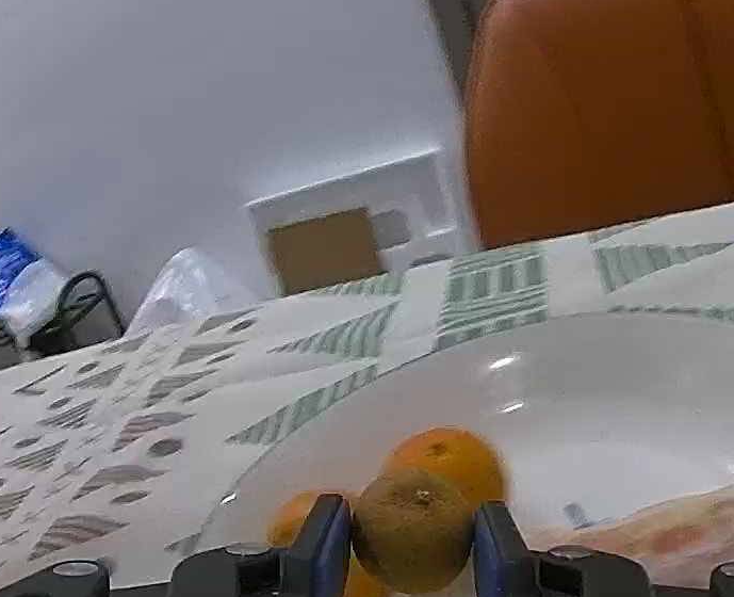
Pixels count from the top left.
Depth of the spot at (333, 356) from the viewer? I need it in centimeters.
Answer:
Maybe 41.9 cm.
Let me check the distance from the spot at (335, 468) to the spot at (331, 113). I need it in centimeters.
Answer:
approx 152.6 cm
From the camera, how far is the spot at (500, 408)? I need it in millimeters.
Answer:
Roughly 287 mm.
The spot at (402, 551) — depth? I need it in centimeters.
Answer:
About 12.4 cm.
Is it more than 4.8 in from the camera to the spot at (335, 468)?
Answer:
yes
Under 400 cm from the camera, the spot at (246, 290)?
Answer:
yes
